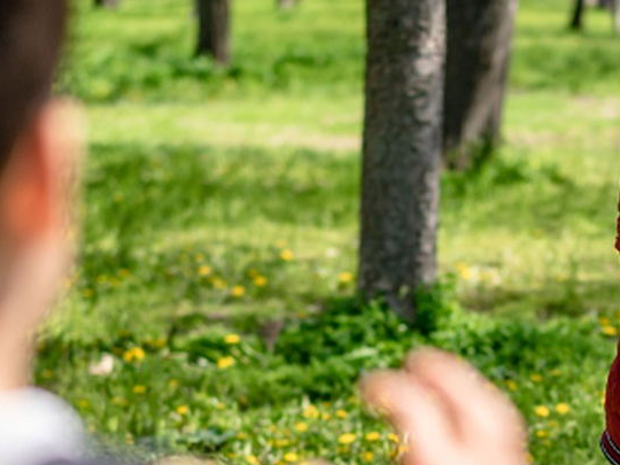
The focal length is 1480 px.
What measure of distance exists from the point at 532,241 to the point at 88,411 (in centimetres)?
444

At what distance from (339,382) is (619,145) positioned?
835 centimetres

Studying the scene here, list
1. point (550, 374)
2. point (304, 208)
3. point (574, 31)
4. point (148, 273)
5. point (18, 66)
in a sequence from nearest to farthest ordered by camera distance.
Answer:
point (18, 66) → point (550, 374) → point (148, 273) → point (304, 208) → point (574, 31)

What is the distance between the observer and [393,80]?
277 inches

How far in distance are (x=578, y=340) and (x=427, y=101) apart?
136cm

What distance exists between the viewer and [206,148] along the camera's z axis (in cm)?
1381

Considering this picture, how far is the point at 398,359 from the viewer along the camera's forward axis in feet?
22.1

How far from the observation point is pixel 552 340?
707cm

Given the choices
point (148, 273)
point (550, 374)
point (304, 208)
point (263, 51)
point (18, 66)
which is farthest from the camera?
point (263, 51)

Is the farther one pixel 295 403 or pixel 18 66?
pixel 295 403

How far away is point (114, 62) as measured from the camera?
71.6 ft

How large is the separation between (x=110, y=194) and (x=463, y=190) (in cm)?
264

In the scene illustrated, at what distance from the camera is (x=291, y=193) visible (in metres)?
11.4

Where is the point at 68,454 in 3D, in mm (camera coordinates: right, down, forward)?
(-172, 158, 1065)

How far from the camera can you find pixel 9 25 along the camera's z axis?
1059 mm

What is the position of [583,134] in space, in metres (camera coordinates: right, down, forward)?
(2.76, -0.99, 14.88)

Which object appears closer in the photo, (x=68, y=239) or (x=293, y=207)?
(x=68, y=239)

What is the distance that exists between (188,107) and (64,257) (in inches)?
673

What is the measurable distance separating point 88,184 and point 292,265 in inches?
121

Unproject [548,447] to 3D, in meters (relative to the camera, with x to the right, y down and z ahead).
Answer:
(0.93, 0.84, 5.72)

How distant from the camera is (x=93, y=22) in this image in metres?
32.6

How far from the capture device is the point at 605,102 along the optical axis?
17.9 meters

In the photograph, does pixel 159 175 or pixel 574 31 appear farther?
pixel 574 31
